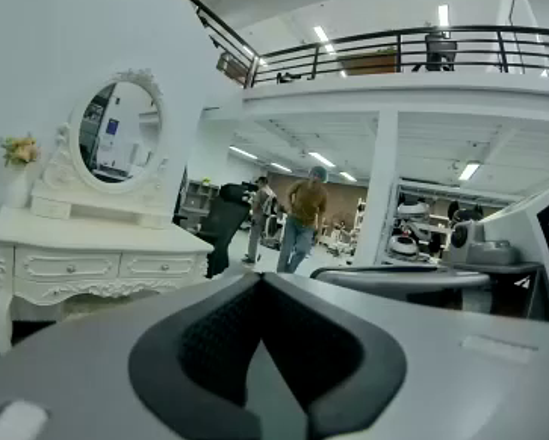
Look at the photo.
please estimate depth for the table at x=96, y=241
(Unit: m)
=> 0.75 m from the camera.
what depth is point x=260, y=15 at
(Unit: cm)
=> Estimated at 335 cm.
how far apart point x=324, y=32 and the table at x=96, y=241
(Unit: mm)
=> Estimated: 5509 mm.
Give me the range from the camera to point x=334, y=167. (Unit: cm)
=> 554 cm, roughly.
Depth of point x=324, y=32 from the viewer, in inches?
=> The depth is 152 in.
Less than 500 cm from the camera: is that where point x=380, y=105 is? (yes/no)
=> Yes
